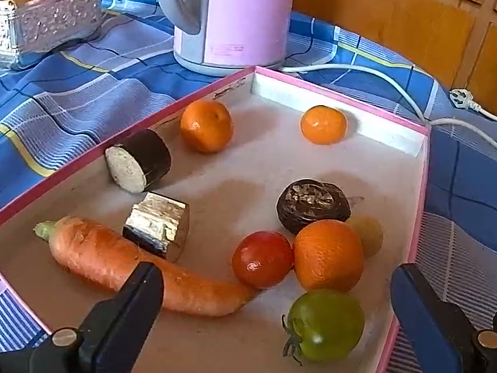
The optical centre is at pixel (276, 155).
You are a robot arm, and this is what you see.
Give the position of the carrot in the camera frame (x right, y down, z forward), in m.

(-0.078, 0.036, 0.137)

